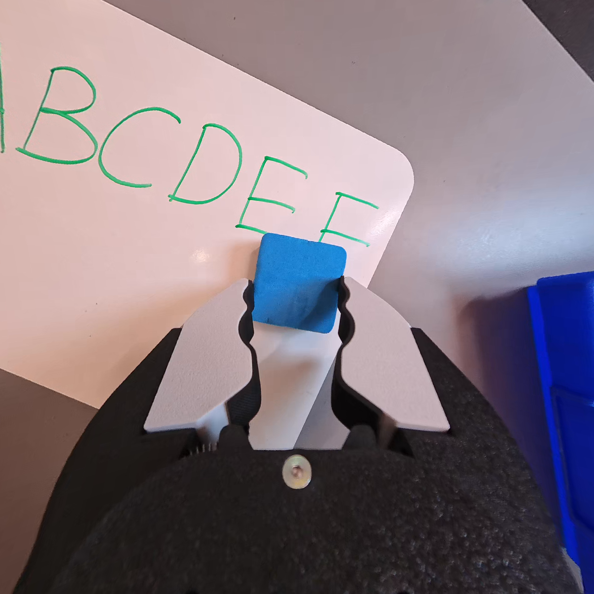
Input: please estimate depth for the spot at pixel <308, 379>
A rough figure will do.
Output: Depth: 16 centimetres.
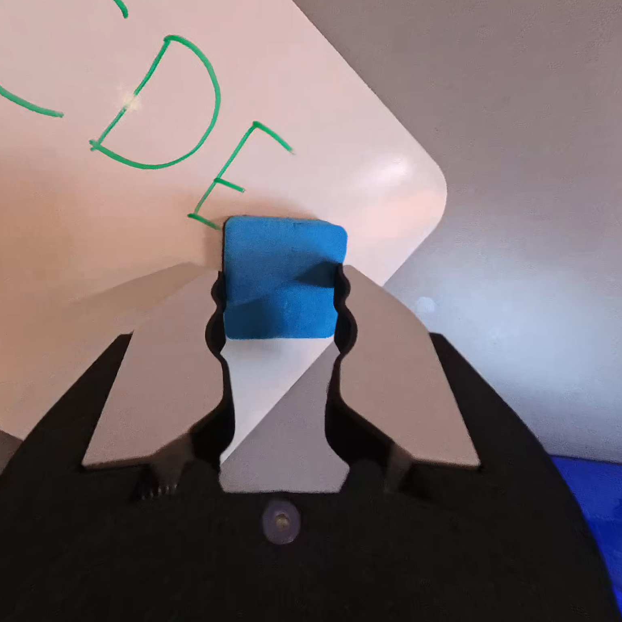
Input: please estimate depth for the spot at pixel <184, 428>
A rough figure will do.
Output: Depth: 7 centimetres.
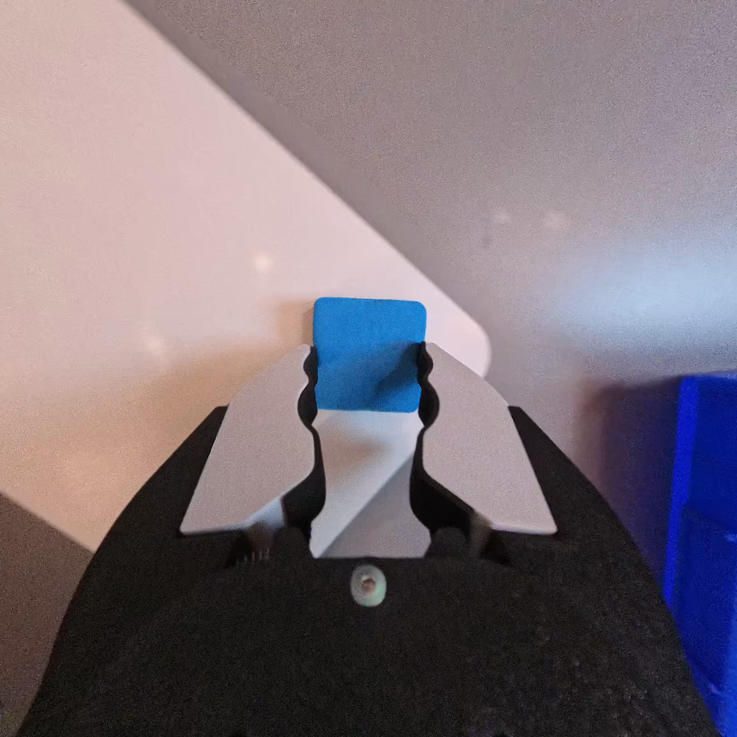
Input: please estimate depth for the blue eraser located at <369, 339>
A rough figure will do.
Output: Depth: 13 centimetres.
